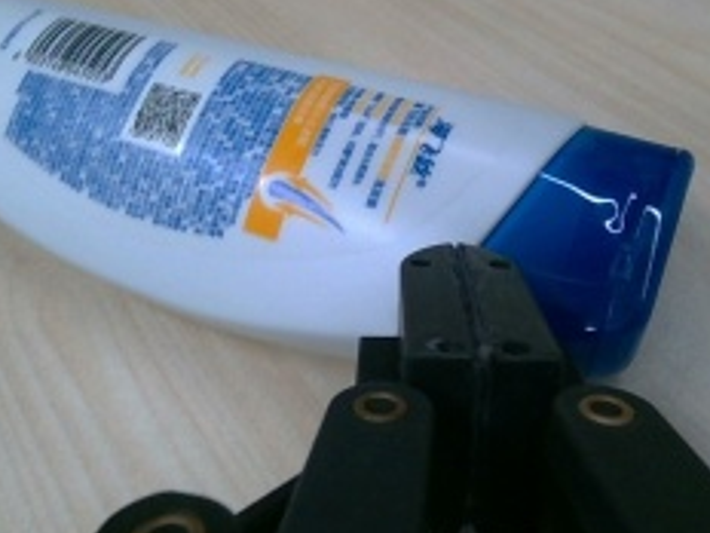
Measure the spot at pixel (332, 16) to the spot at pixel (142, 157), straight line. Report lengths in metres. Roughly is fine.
roughly 0.08m
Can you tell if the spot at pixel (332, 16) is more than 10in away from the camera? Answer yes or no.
no
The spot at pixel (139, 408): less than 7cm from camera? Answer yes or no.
no
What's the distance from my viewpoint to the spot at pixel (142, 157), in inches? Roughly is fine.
It's roughly 5in from the lens.
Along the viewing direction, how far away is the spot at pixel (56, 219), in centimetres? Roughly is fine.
14cm, roughly.
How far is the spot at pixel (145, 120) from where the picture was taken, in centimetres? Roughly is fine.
The camera is 13cm from the spot at pixel (145, 120).
